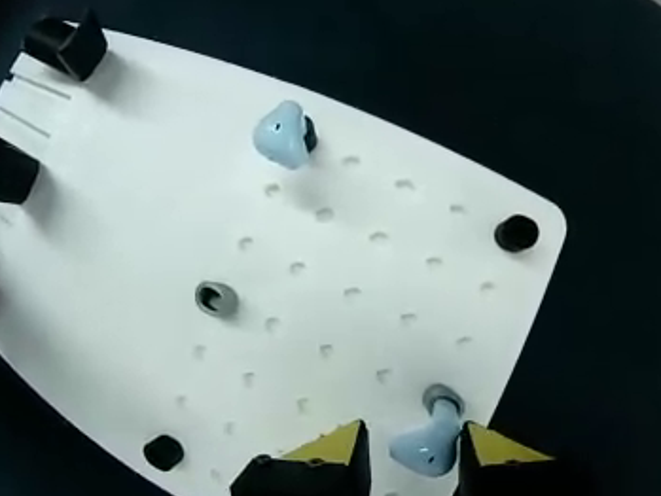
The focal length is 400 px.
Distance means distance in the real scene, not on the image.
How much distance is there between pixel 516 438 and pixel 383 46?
164mm

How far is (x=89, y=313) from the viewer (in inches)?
5.38

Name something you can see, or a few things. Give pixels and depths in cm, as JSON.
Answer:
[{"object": "light blue earbud", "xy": [283, 135], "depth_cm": 10.3}, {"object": "small grey holder", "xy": [214, 298], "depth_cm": 12.8}]

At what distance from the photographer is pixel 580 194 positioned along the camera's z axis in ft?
0.442

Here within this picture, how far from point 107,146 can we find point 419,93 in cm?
12.9

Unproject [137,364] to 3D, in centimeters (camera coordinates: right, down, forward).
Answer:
(-7.4, 4.1, 13.2)

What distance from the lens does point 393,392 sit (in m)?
0.123

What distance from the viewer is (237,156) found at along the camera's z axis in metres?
0.139

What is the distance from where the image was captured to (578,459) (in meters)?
0.119

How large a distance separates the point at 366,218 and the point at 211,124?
0.070 metres

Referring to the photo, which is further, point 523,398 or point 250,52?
point 250,52

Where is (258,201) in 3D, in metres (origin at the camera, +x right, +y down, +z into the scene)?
(-0.025, -0.016, 0.136)

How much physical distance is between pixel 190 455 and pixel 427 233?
11.6 centimetres

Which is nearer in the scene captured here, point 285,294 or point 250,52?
point 285,294

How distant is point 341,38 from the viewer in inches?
5.99

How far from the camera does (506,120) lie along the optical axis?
0.464 feet

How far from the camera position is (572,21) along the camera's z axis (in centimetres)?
14.7
